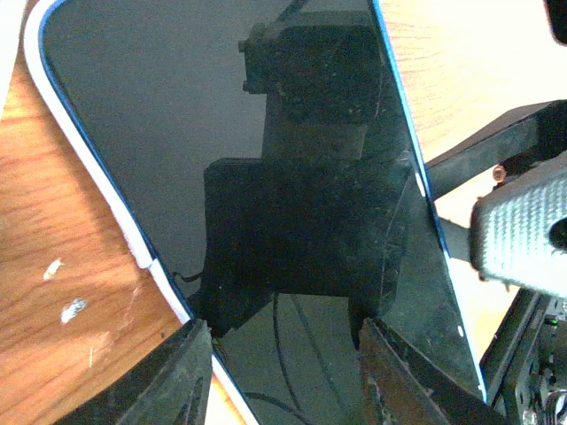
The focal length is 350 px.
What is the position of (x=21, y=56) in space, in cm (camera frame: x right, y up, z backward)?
(-6.1, 3.7, -8.0)

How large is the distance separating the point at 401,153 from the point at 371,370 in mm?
54

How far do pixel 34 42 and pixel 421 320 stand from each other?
0.123m

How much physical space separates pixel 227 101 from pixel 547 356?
38.1cm

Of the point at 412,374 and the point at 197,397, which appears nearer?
the point at 412,374

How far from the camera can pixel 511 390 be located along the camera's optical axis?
27.1cm

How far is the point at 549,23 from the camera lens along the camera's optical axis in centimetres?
12.3

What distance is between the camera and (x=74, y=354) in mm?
85

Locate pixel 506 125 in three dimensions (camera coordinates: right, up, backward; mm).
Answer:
(75, 29, -114)

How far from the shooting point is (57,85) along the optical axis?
0.262 feet

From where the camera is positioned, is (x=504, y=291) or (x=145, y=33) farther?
(x=504, y=291)

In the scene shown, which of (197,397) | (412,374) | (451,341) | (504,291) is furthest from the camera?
(504,291)

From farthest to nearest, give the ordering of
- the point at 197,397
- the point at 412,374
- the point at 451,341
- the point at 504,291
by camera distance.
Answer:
1. the point at 504,291
2. the point at 451,341
3. the point at 197,397
4. the point at 412,374

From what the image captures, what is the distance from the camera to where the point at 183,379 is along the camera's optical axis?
0.072 meters

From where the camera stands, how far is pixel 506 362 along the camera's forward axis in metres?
0.280

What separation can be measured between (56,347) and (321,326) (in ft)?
0.220

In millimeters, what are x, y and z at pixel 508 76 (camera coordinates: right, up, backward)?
(221, 133, -332)

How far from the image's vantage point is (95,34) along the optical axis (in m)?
0.079

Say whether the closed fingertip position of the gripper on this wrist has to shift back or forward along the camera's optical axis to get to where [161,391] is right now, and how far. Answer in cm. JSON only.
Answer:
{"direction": "back", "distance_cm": 3.4}

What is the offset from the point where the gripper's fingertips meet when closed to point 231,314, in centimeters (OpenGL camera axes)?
(-1.5, 0.7, 0.0)

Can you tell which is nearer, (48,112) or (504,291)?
(48,112)

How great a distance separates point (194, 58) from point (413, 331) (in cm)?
9.5

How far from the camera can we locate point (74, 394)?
3.32 inches

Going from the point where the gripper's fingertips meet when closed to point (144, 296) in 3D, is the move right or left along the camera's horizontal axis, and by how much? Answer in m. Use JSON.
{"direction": "left", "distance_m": 0.039}

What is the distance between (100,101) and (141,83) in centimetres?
1.1

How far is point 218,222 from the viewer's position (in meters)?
0.088

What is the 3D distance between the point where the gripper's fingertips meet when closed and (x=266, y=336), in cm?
0.6
